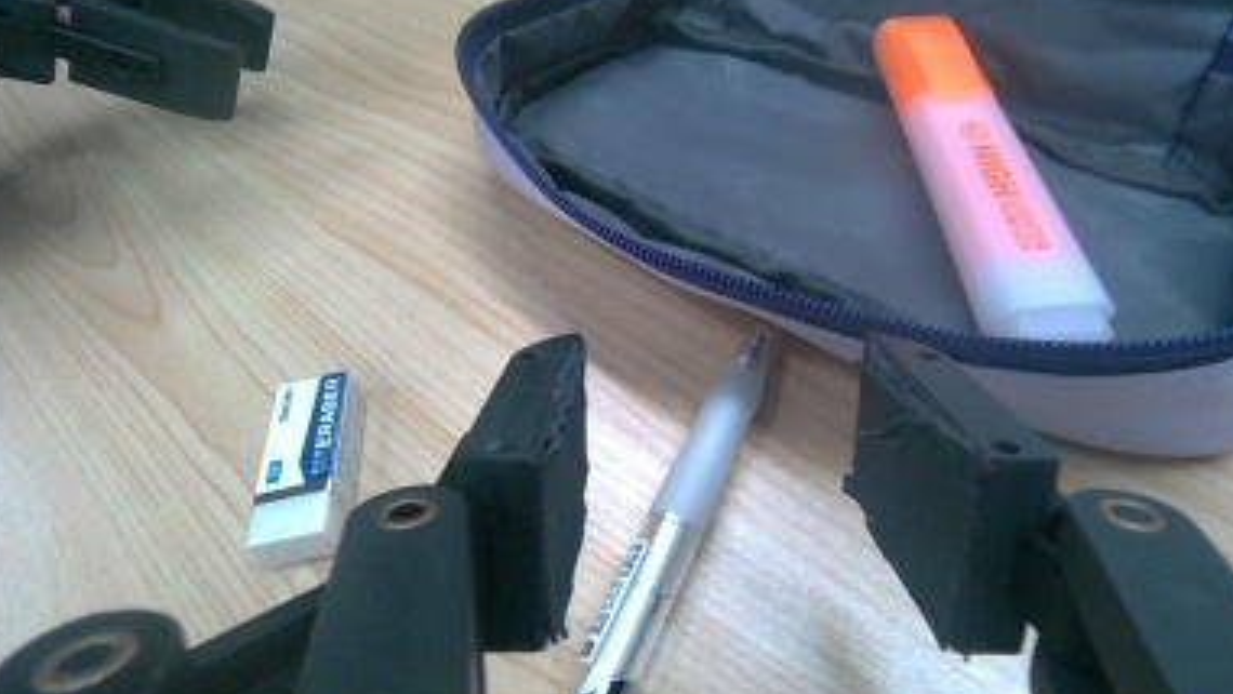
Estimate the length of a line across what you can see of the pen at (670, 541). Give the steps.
True size: about 1.1 cm
Edge pixels: (643, 530), (696, 553)
Size in pixels = sqrt((696 - 643)^2 + (553 - 530)^2) = 58 px
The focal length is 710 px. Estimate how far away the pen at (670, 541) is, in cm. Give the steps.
Distance = focal length * true size / size in pixels = 710 * 1.1 / 58 = 13.5 cm
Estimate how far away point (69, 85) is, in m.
0.319
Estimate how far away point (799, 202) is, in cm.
19.6
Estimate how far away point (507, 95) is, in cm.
22.2
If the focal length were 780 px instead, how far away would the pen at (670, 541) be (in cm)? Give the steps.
Distance = focal length * true size / size in pixels = 780 * 1.1 / 58 = 14.8 cm
